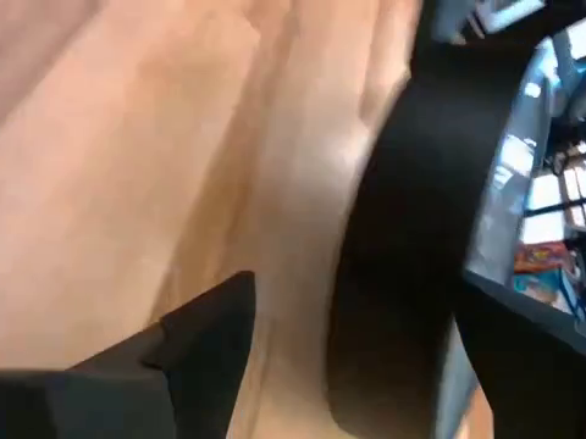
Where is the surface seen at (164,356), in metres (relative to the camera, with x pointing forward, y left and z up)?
(0.063, 0.020, -0.021)

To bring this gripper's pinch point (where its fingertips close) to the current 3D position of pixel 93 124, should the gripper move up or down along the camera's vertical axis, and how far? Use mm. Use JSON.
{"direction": "up", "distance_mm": 56}

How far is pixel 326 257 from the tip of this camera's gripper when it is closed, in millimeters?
132

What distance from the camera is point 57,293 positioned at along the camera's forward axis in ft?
0.443

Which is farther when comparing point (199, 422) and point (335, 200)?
point (335, 200)

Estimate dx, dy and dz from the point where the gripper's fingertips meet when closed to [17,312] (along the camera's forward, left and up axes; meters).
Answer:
(0.018, 0.102, -0.009)

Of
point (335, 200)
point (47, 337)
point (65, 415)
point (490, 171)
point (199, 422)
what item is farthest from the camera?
point (335, 200)

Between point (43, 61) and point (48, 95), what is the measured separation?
0.50 inches

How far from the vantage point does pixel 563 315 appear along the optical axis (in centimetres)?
7.3

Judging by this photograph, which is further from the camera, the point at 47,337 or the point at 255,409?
the point at 255,409

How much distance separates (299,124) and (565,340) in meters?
0.205

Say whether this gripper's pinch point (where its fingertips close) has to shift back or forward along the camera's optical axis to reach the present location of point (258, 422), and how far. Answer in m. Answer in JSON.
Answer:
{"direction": "forward", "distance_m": 0.072}

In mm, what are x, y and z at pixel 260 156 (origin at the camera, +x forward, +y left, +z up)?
(216, 17, 34)

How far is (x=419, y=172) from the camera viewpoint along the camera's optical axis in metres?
0.102

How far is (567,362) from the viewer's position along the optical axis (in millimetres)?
61

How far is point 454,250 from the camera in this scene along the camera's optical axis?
94 millimetres

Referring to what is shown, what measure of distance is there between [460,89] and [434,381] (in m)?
0.079

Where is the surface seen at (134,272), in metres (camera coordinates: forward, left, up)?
(0.155, 0.060, -0.020)

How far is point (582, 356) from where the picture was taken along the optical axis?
0.058m

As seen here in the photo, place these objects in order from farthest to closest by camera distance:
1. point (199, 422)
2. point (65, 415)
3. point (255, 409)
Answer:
1. point (255, 409)
2. point (199, 422)
3. point (65, 415)

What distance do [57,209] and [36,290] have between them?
0.028 metres

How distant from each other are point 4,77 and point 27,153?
0.026 metres

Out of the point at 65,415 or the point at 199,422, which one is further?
the point at 199,422

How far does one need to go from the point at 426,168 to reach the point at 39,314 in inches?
4.96

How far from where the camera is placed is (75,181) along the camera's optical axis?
5.74 inches

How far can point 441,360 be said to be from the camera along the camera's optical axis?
0.097m

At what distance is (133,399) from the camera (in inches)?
2.03
